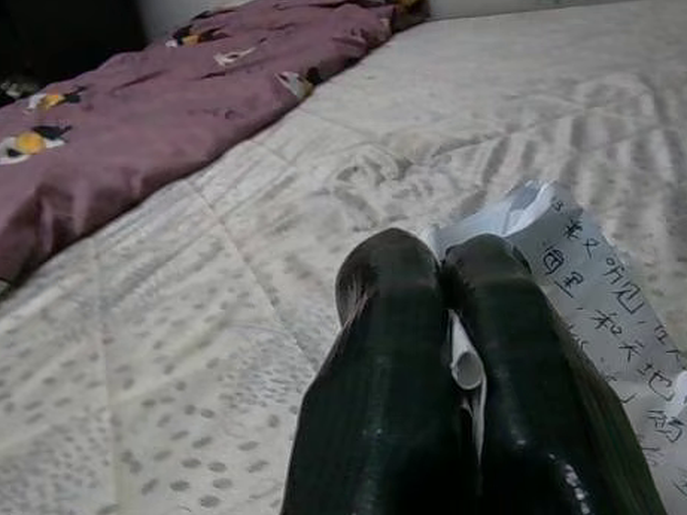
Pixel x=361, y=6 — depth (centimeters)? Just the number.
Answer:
124.1
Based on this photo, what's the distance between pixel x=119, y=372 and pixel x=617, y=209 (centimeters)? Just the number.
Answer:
33.2
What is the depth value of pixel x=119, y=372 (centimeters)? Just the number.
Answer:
34.8
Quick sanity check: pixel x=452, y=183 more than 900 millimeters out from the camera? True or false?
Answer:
false
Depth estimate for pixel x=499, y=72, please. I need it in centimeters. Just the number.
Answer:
79.8
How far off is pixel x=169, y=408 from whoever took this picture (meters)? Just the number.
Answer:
0.311
